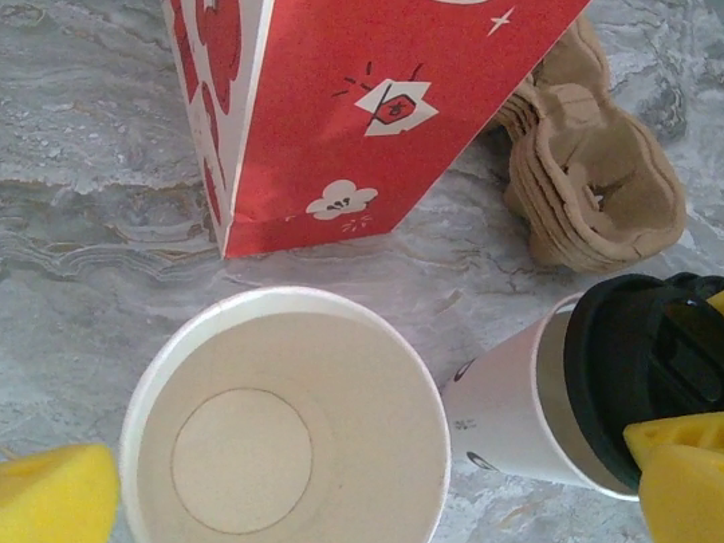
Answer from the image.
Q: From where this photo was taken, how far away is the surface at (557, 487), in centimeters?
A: 31.7 centimeters
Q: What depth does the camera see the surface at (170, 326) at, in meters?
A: 0.276 meters
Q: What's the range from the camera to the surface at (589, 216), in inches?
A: 14.4 inches
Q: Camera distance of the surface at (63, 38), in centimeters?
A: 31.2 centimeters
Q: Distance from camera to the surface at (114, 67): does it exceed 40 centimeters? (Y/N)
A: N
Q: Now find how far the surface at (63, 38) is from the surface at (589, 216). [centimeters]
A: 35.4 centimeters
